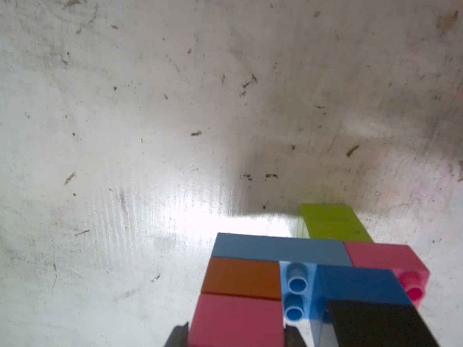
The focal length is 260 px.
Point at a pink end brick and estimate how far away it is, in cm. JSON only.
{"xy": [235, 340], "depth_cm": 8.5}
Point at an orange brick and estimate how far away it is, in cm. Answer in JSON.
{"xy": [240, 277], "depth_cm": 11.0}
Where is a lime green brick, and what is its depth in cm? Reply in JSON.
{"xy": [332, 222], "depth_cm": 15.1}
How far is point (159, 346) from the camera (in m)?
0.220
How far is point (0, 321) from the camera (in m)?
0.214
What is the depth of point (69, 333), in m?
0.218
